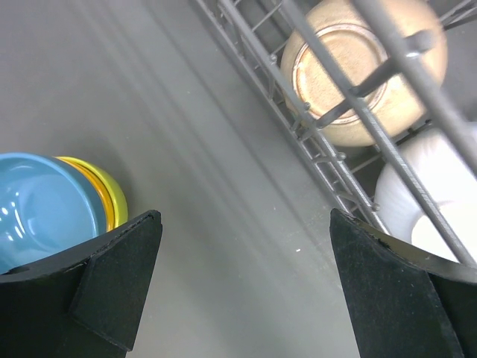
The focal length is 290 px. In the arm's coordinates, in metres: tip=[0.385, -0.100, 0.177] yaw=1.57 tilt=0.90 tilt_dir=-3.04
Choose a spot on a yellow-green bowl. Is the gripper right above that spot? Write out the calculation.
Yellow-green bowl: pixel (120, 204)
Going straight down, the gripper lands at: (266, 202)
Offset right in the picture ≈ -0.130 m
Offset up in the picture ≈ 0.000 m
Picture right, in the arm's axes = (cos(yaw), sin(yaw)) = (cos(1.57), sin(1.57)) = (0.001, 1.000)
Picture up, in the arm's axes = (-sin(yaw), cos(yaw)) = (-1.000, 0.001)
Move = offset right × picture right + offset up × picture up = -0.130 × (0.001, 1.000) + 0.000 × (-1.000, 0.001) = (0.000, -0.130) m
New position = tip + move = (0.385, -0.100) + (0.000, -0.130) = (0.385, -0.230) m
Length of the move = √(0.000² + (-0.130)²) = 0.130 m
Lined up (within 0.02 m)? 0.130 ≥ 0.02, so no
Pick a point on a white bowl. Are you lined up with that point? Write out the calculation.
White bowl: pixel (440, 168)
Going straight down, the gripper lands at: (266, 202)
Offset right in the picture ≈ 0.117 m
Offset up in the picture ≈ 0.026 m
Picture right, in the arm's axes = (cos(yaw), sin(yaw)) = (cos(1.57), sin(1.57)) = (0.001, 1.000)
Picture up, in the arm's axes = (-sin(yaw), cos(yaw)) = (-1.000, 0.001)
Move = offset right × picture right + offset up × picture up = 0.117 × (0.001, 1.000) + 0.026 × (-1.000, 0.001) = (-0.026, 0.117) m
New position = tip + move = (0.385, -0.100) + (-0.026, 0.117) = (0.359, 0.017) m
Length of the move = √((-0.026)² + 0.117²) = 0.120 m
Lined up (within 0.02 m)? 0.120 ≥ 0.02, so no
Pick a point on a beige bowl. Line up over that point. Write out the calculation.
Beige bowl: pixel (345, 33)
Going straight down, the gripper lands at: (266, 202)
Offset right in the picture ≈ 0.057 m
Offset up in the picture ≈ 0.103 m
Picture right, in the arm's axes = (cos(yaw), sin(yaw)) = (cos(1.57), sin(1.57)) = (0.001, 1.000)
Picture up, in the arm's axes = (-sin(yaw), cos(yaw)) = (-1.000, 0.001)
Move = offset right × picture right + offset up × picture up = 0.057 × (0.001, 1.000) + 0.103 × (-1.000, 0.001) = (-0.103, 0.057) m
New position = tip + move = (0.385, -0.100) + (-0.103, 0.057) = (0.282, -0.043) m
Length of the move = √((-0.103)² + 0.057²) = 0.118 m
Lined up already (within 0.02 m)? 0.118 ≥ 0.02, so no
